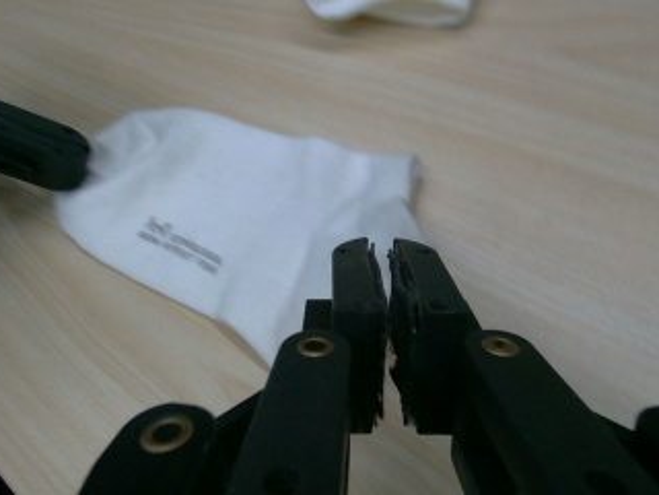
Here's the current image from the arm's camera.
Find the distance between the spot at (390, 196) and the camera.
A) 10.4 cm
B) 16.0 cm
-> B)
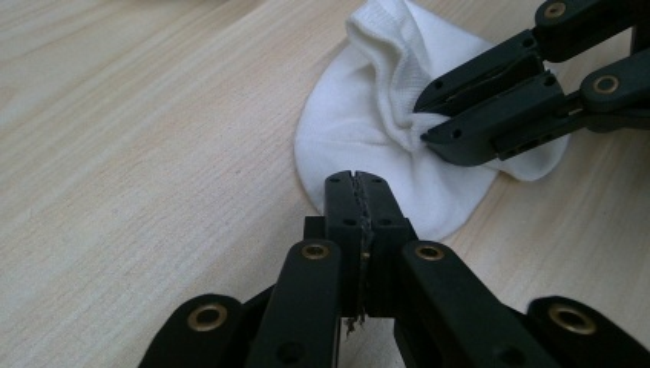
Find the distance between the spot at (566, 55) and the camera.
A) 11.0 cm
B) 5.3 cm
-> A)
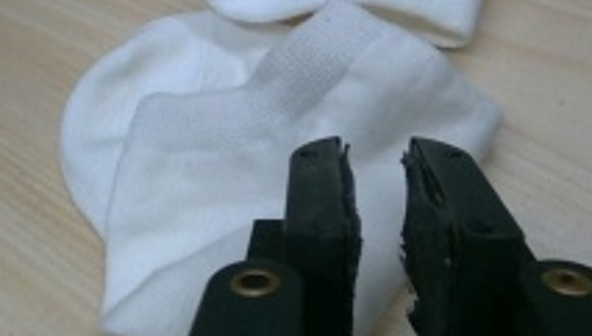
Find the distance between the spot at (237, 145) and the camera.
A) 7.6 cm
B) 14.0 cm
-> B)
